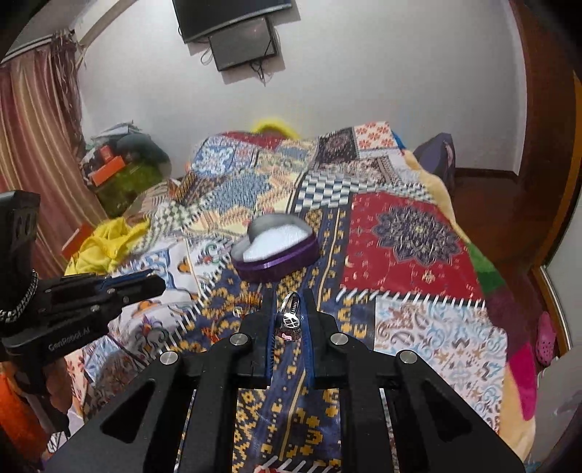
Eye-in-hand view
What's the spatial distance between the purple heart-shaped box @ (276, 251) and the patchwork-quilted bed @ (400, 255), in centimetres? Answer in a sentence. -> A string stretched from the purple heart-shaped box @ (276, 251) to the patchwork-quilted bed @ (400, 255) would measure 13 centimetres.
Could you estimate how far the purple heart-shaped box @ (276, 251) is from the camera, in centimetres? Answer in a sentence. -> The purple heart-shaped box @ (276, 251) sits 23 centimetres from the camera.
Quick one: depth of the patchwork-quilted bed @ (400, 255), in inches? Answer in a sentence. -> From the viewpoint of this photo, the patchwork-quilted bed @ (400, 255) is 9 inches away.
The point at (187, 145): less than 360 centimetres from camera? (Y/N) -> Y
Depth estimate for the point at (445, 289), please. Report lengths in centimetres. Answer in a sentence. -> The camera sees the point at (445, 289) at a depth of 17 centimetres.
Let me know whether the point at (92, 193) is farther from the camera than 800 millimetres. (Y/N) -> Y
